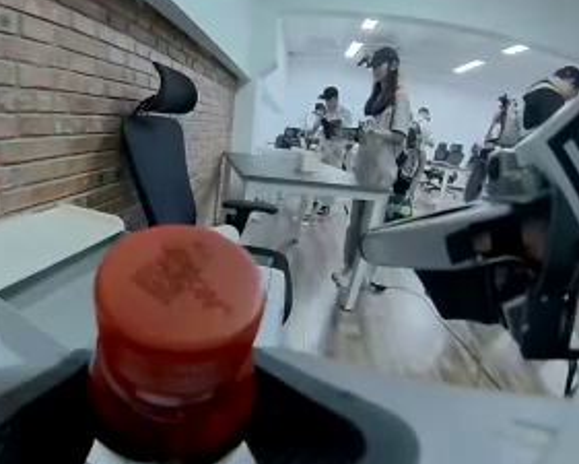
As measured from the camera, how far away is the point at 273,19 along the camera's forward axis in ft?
8.171

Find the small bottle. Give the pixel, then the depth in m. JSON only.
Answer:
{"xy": [176, 316], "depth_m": 0.053}

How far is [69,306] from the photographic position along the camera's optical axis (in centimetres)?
32.4

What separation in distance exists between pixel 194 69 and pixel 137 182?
105.9 cm

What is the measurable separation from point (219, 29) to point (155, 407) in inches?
73.43

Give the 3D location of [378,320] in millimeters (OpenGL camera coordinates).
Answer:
(563, -543, -2057)

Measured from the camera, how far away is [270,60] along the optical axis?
262.7cm

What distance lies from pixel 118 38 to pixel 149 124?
32.4 cm

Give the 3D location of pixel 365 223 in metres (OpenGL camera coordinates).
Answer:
(0.446, 0.045, -1.950)

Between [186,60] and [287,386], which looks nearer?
[287,386]

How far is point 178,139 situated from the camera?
4.037ft

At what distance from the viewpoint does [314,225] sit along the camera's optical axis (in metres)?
3.698

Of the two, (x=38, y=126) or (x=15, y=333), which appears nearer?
(x=15, y=333)

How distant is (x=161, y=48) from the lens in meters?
1.137

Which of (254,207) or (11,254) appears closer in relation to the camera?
(11,254)

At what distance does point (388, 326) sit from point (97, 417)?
2104 mm

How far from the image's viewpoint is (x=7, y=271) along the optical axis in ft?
0.782

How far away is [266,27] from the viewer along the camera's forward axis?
2514 mm
